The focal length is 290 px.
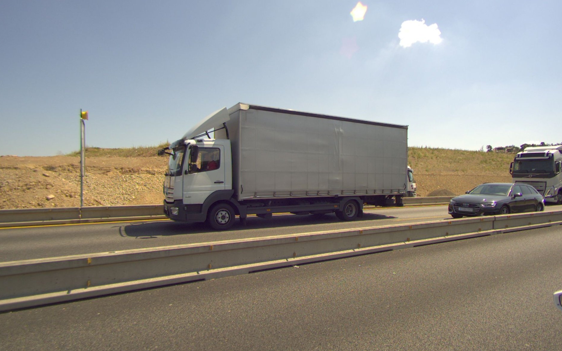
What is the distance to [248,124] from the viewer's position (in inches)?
359

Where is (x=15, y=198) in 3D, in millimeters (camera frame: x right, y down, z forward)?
(-11450, 962, 12768)

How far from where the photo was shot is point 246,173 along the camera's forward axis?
8.75m

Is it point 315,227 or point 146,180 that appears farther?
point 146,180

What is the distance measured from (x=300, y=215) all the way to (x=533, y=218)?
7894 mm

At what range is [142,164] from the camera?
36544mm

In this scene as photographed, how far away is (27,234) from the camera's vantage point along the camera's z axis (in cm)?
715

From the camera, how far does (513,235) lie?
7857 millimetres

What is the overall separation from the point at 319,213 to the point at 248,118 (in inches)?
210

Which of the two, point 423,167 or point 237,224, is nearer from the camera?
point 237,224

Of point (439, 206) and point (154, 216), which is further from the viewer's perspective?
point (439, 206)

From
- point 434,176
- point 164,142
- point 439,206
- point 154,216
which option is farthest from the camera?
point 434,176

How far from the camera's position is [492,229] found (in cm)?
834

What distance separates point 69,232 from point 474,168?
87274mm

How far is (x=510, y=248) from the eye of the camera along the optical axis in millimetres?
6351

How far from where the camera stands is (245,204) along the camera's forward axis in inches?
346

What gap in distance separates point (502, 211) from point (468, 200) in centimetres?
109

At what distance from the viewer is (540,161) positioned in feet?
71.6

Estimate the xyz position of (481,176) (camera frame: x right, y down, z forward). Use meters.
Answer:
(48.61, 0.25, 71.06)

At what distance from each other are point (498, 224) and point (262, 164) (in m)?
7.25

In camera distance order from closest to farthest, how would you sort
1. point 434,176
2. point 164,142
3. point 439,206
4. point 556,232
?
point 556,232
point 439,206
point 164,142
point 434,176

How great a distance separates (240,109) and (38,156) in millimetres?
34650

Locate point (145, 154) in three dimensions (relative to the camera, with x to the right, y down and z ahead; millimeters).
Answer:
(-17928, -2626, 38993)
